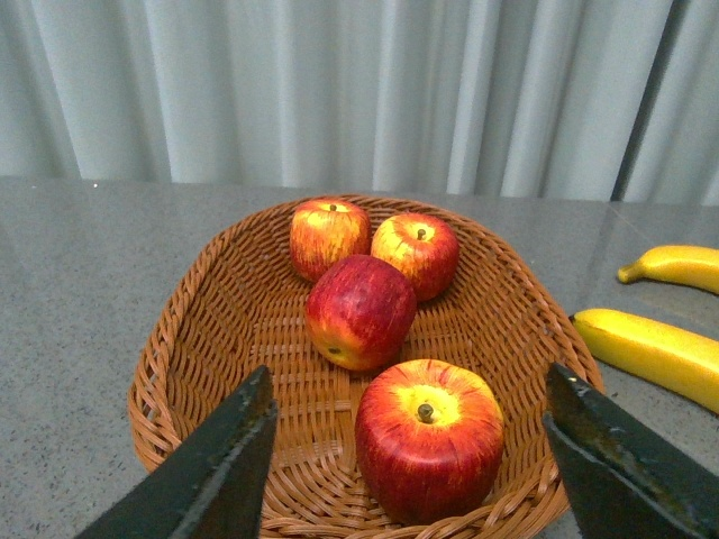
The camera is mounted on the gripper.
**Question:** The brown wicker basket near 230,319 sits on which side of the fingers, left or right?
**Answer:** left

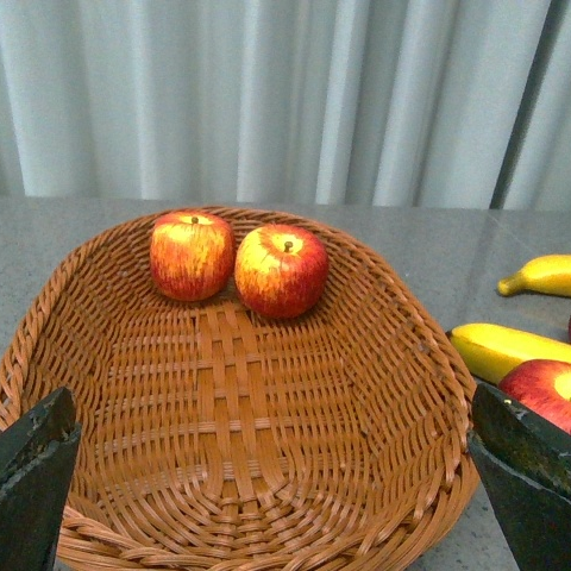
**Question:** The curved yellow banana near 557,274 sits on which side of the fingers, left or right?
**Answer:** right

